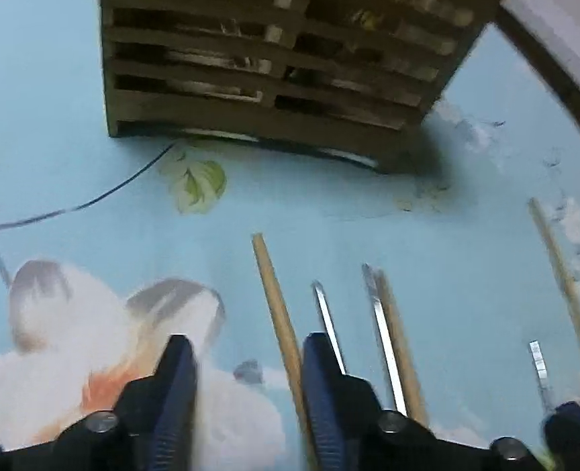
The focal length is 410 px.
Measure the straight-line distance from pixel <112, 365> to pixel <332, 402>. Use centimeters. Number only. 7.3
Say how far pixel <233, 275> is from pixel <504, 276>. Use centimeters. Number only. 14.2
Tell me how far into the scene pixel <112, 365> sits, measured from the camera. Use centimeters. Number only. 12.1
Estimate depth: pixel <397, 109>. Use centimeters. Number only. 17.8
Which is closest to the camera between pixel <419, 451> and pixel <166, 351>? pixel <419, 451>
